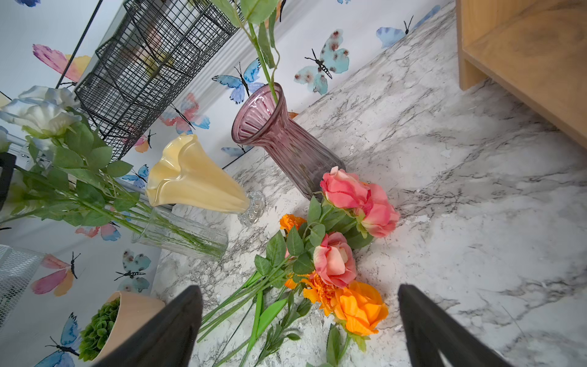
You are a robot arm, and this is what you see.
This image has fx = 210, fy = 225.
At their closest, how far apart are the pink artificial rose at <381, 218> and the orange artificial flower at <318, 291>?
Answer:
89 millimeters.
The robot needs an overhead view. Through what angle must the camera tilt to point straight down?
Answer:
47 degrees.
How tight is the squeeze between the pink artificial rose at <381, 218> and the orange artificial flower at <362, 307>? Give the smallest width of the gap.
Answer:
65 millimeters.
